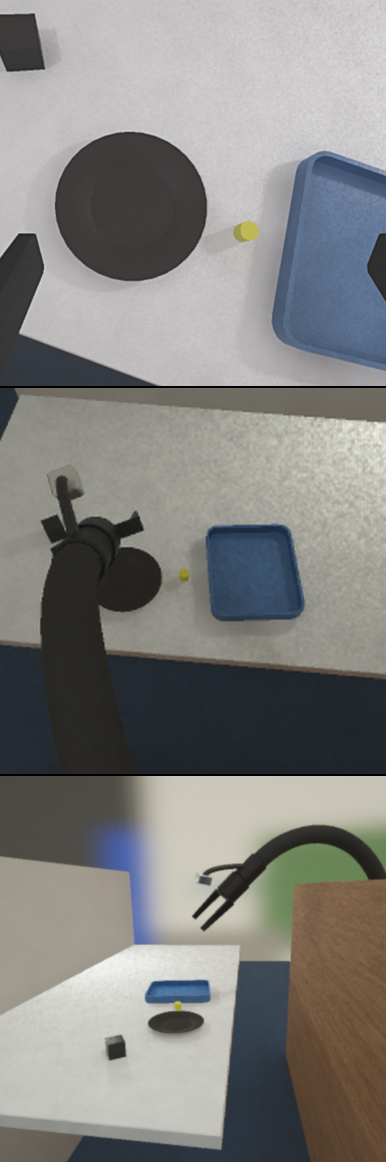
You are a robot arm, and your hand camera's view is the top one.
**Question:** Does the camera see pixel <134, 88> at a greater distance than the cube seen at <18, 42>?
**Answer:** yes

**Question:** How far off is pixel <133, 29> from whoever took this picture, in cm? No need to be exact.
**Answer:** about 46 cm

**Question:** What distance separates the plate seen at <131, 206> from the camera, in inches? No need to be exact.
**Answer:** about 16 in

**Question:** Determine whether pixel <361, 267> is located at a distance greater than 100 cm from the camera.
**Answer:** no

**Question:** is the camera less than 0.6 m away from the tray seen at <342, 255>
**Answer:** yes

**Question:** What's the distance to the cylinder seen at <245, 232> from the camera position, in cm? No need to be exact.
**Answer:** about 42 cm

